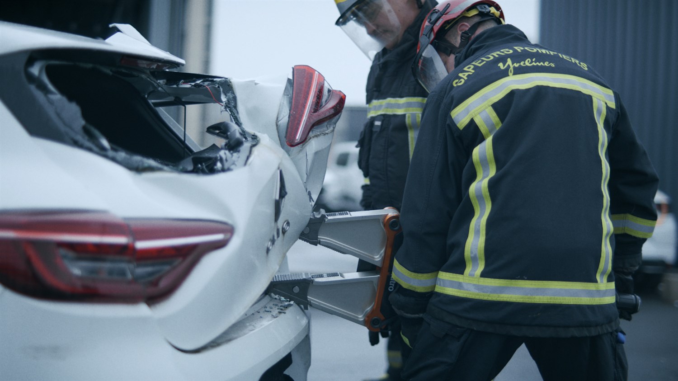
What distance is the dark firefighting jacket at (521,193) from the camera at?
175.5 cm
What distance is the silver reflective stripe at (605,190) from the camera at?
185.1 cm
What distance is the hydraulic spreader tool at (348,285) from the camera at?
214.3 cm
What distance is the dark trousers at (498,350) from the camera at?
179.0 cm
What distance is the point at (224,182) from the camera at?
151.9 cm
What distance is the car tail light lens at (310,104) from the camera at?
202.1 cm
